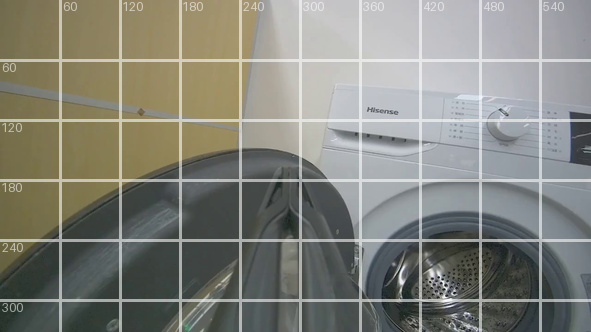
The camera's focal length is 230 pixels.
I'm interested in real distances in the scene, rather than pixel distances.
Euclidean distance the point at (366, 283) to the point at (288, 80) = 886 mm
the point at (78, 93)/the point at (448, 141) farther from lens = the point at (78, 93)
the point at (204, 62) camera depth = 844 mm
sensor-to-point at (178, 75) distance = 752 mm
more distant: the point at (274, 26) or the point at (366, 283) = the point at (274, 26)
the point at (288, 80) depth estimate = 1054 mm
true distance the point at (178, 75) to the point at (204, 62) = 134 mm
